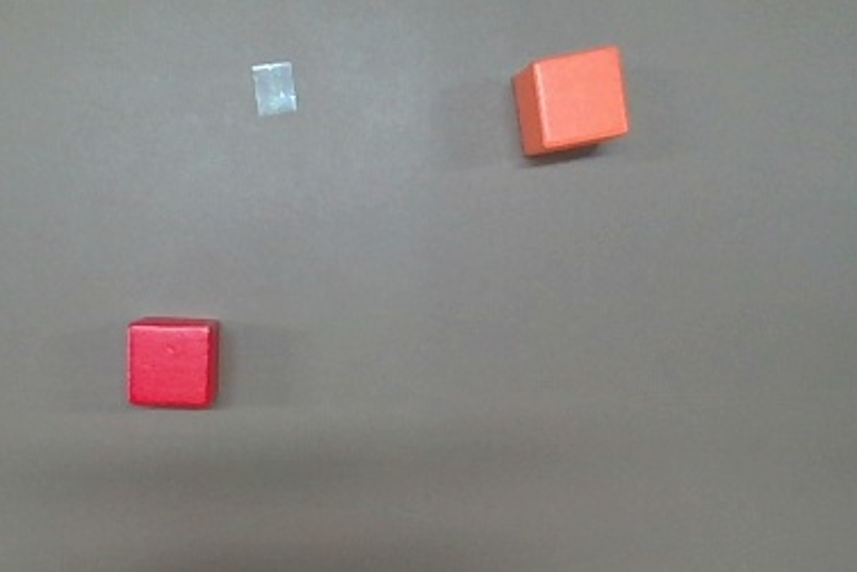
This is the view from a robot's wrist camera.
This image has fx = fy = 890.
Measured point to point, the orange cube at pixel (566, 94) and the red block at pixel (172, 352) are 270 mm apart.
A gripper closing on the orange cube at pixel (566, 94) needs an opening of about 59 mm.
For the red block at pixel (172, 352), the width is 52 mm.
